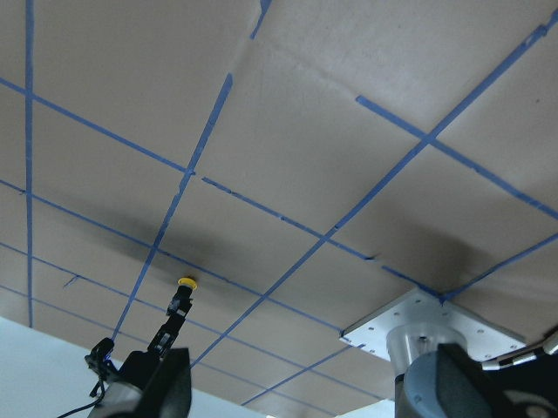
### Report the depth value at the point at (501, 405).
110 mm or so.

### how far away is the point at (501, 405) from the point at (51, 323)
Straight line: 1320 mm.

### Please estimate how far the point at (52, 257) lies from the point at (464, 75).
Roughly 866 mm in a straight line.

